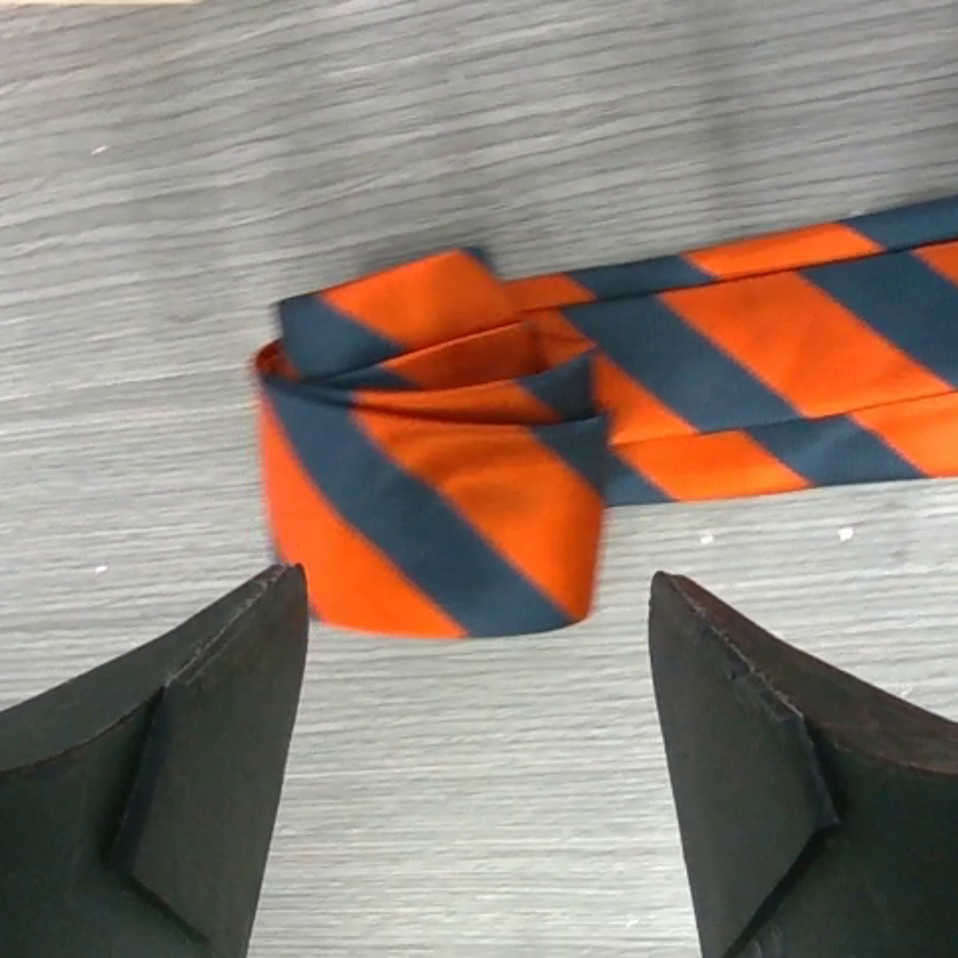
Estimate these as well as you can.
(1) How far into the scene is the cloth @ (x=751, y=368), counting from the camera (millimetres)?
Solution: 198 millimeters
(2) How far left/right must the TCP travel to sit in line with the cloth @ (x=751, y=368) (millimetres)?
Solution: Right 63 millimeters
